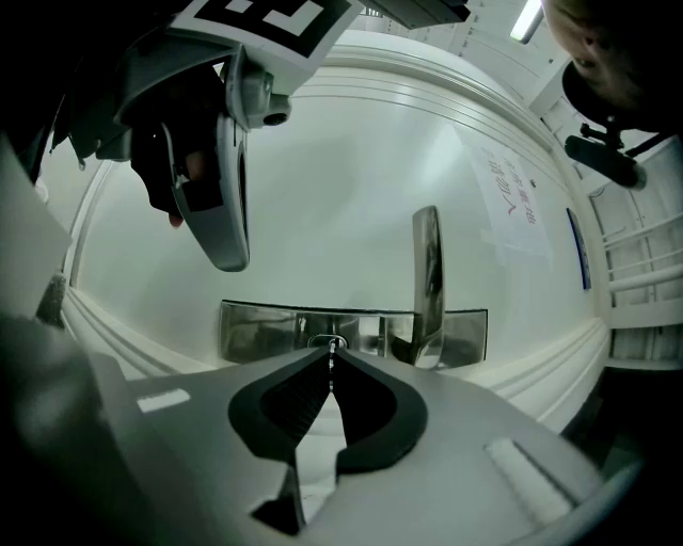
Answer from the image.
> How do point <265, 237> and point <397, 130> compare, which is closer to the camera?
Point <265, 237>
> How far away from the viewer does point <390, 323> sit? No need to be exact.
163 mm
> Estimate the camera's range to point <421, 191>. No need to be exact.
204 mm
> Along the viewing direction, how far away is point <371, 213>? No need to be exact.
195 mm
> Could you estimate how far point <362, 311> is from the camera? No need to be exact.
171 mm
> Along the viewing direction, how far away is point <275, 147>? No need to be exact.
218 mm
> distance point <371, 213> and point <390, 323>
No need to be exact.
133 mm
